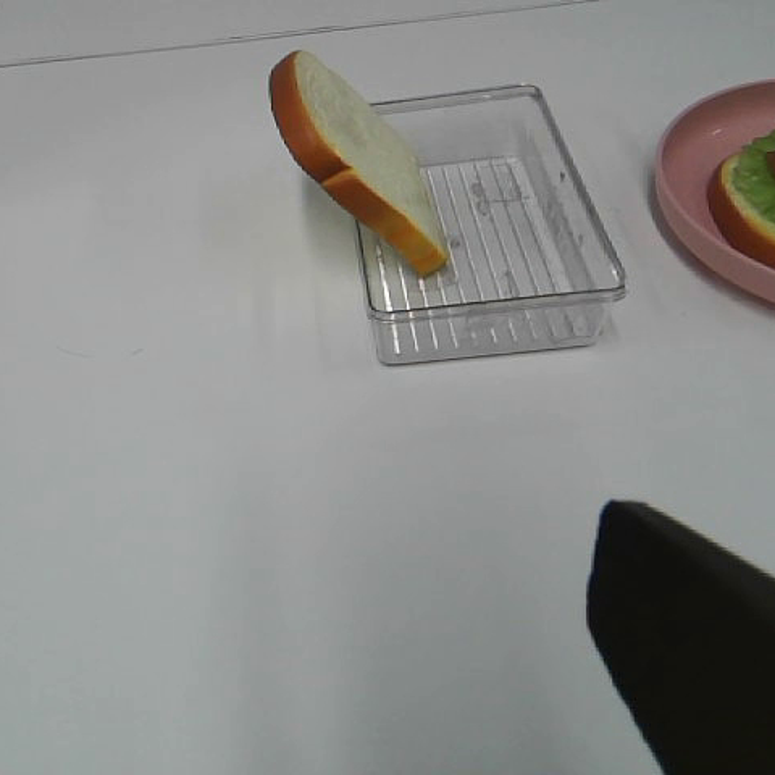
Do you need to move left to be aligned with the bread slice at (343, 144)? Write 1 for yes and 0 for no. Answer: 0
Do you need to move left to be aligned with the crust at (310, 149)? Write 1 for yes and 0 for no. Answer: 0
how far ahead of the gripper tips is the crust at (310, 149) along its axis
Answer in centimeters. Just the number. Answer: 32.7
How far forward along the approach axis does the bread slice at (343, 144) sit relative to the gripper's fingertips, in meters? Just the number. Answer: 0.343
